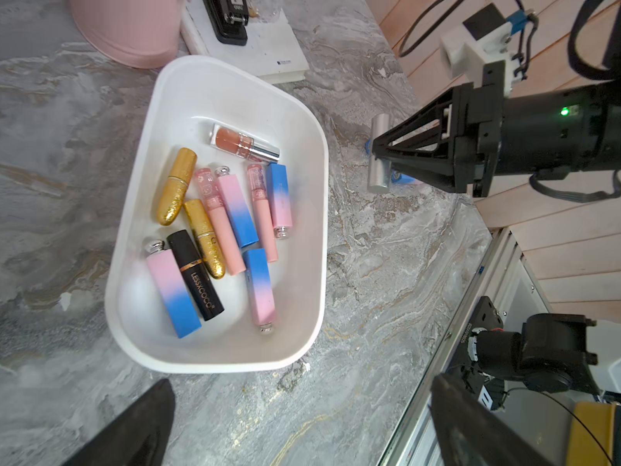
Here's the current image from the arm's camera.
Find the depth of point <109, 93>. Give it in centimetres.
24.1 centimetres.

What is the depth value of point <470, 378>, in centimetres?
The depth is 41.1 centimetres.

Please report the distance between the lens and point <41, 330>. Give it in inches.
Roughly 7.2 inches.

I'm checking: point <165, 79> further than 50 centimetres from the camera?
nope

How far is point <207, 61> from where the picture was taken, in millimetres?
It's roughly 227 millimetres from the lens.

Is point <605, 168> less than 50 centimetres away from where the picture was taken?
yep

